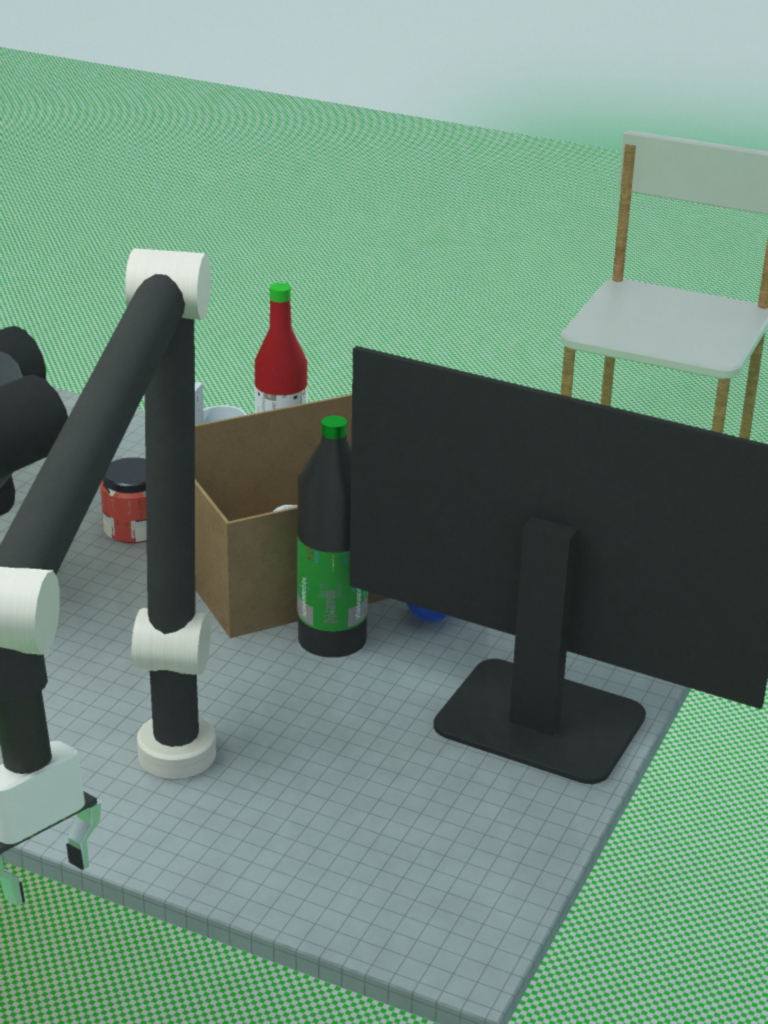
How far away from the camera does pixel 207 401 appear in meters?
4.84

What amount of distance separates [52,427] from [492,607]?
1.811ft

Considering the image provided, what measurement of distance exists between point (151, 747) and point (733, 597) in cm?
66.8

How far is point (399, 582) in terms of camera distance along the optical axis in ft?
6.79

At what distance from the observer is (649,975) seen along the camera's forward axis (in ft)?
9.81

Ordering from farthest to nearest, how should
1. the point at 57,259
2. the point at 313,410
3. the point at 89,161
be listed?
the point at 89,161
the point at 57,259
the point at 313,410

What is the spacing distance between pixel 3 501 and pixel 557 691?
2.375 ft

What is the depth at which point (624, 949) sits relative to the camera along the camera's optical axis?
304.2 centimetres

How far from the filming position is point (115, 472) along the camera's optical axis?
2377 millimetres

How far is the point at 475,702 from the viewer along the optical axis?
2084 mm

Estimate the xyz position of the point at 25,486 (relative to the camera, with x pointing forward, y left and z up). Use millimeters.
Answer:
(2529, 523, 37)

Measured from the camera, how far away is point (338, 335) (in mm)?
5234

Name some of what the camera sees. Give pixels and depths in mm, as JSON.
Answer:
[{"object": "bottle", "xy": [328, 550], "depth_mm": 2095}]

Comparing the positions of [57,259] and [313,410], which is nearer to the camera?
[313,410]

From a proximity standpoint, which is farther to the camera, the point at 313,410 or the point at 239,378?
the point at 239,378

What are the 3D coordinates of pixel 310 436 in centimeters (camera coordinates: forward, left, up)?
(243.1, 10.3, 10.6)

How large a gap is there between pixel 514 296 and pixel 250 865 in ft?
12.69

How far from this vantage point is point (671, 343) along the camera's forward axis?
4138mm
